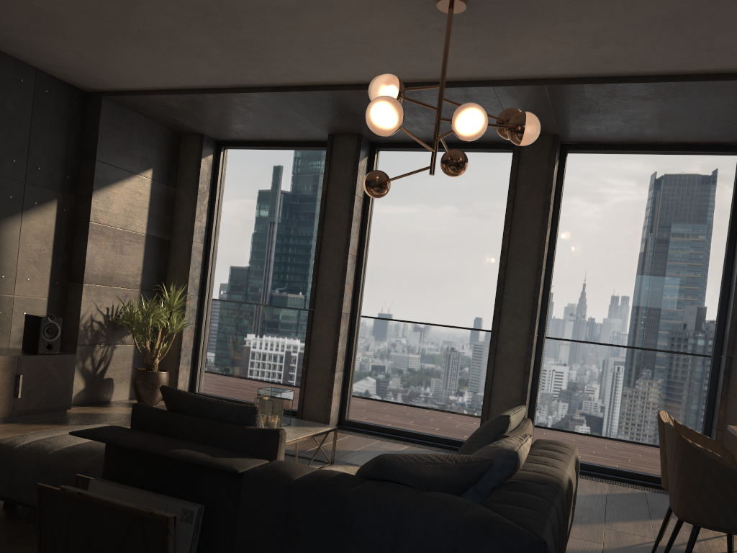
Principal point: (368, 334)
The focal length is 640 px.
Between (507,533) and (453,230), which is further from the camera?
(453,230)

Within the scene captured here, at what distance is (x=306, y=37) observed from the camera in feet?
14.3

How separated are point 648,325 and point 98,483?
4741 millimetres

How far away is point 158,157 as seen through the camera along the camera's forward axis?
6.92m

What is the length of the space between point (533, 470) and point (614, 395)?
3239 mm

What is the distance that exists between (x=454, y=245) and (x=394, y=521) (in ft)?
14.8

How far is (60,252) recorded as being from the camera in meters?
6.11

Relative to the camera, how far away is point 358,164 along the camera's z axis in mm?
6391

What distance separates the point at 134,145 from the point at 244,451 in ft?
16.4

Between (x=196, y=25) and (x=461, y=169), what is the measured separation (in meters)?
2.08

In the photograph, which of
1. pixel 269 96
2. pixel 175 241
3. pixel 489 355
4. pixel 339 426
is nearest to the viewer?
pixel 269 96

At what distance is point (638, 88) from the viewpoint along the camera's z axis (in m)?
4.48

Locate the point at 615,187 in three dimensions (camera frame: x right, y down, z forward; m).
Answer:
(2.25, -1.34, 5.79)

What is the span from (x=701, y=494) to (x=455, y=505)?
1535mm

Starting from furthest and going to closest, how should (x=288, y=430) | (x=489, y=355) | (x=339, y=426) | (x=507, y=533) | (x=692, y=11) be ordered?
(x=339, y=426)
(x=489, y=355)
(x=288, y=430)
(x=692, y=11)
(x=507, y=533)

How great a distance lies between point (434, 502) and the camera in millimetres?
2170

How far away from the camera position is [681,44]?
386cm

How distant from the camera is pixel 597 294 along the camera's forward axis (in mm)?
5828

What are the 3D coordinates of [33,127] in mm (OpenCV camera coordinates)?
(-2996, -1857, 5684)

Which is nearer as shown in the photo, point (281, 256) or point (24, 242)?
point (24, 242)

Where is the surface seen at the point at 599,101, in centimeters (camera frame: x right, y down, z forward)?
(175, -176, 480)

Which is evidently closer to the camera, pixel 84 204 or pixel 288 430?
pixel 288 430

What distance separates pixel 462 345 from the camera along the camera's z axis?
20.6ft
